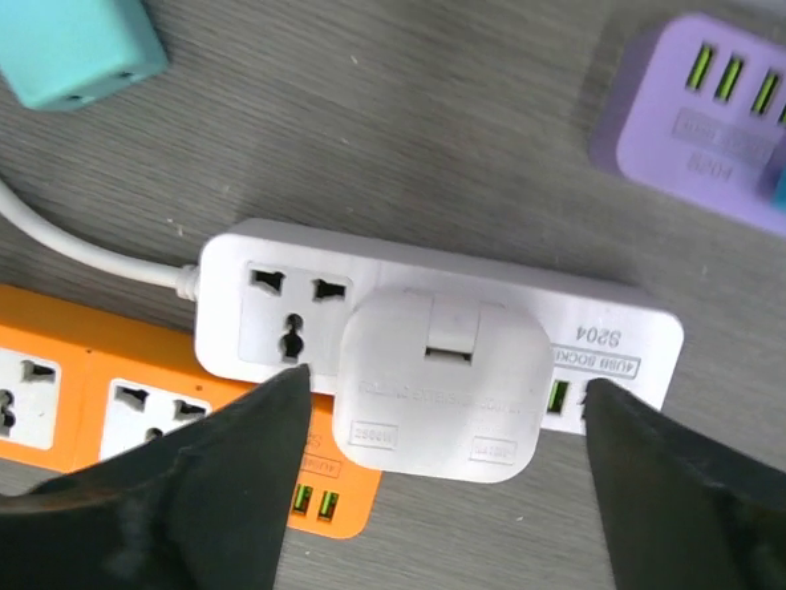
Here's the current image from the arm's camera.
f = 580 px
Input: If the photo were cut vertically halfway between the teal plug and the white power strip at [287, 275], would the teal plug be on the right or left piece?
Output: left
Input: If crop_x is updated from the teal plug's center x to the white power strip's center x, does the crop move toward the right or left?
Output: right
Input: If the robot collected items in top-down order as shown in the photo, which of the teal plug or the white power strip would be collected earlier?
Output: the teal plug
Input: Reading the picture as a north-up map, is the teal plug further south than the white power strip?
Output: no
